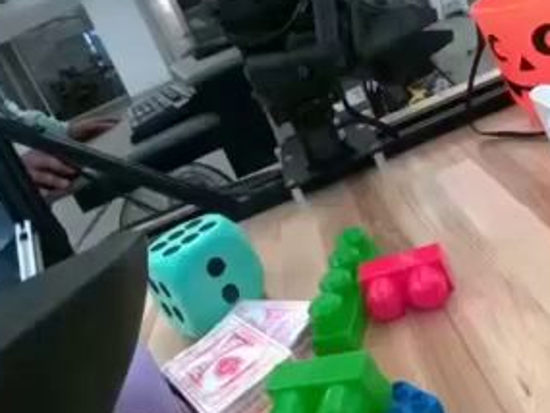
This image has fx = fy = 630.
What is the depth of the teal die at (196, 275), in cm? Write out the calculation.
True span ≈ 9.3 cm
Edge pixels: (156, 301), (247, 243)
Span in pixels = √((247 − 156)² + (301 − 243)²) = 108 px
Distance = focal length × true span ÷ span in pixels = 630 × 9.3 ÷ 108 = 54.2 cm
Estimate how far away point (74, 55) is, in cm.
513.6
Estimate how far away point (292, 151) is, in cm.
83.9
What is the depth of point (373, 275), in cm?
45.6
